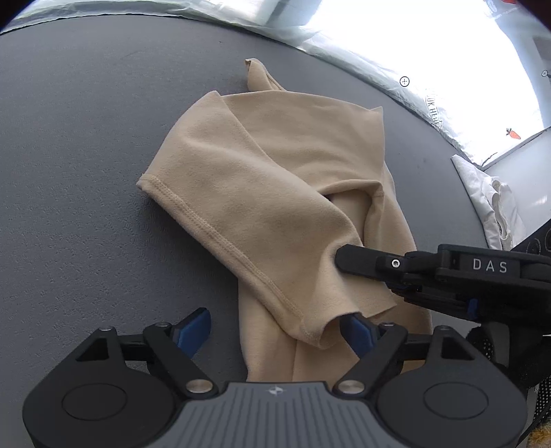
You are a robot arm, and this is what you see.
<question>How much extra distance from the camera does the spot at (x=352, y=190) have compared with the spot at (x=138, y=259) in mm? Answer in JSON.</question>
<answer>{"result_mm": 54}</answer>
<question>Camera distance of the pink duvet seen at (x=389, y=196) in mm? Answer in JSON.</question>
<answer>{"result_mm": null}</answer>
<question>Locate a grey table and estimate the distance from the camera (mm). Answer in JSON.</question>
<answer>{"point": [86, 155], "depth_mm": 152}</answer>
